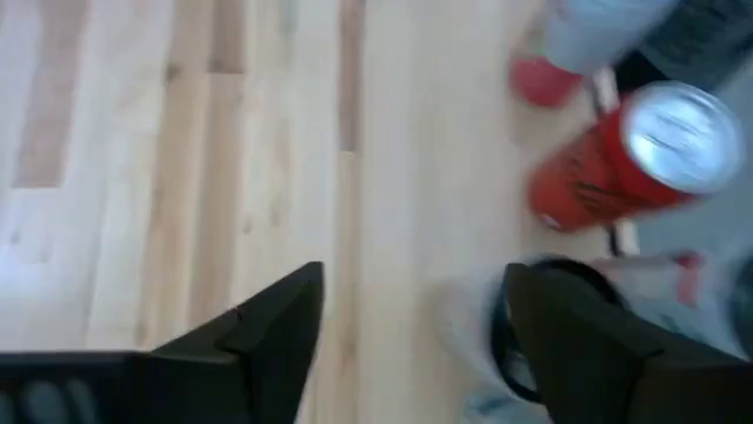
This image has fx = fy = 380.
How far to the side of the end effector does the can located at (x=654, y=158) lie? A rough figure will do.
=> 12 centimetres to the right
